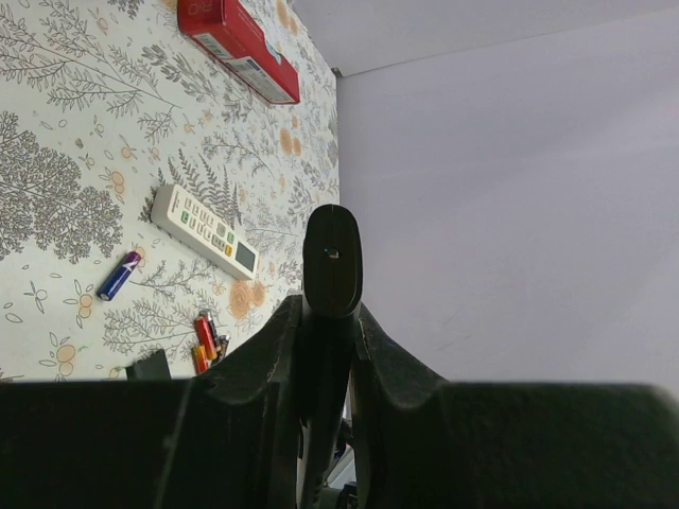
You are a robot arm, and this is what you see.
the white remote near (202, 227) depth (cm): 38
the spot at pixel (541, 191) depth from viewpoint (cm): 76
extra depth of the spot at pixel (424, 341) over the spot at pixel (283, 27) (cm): 17
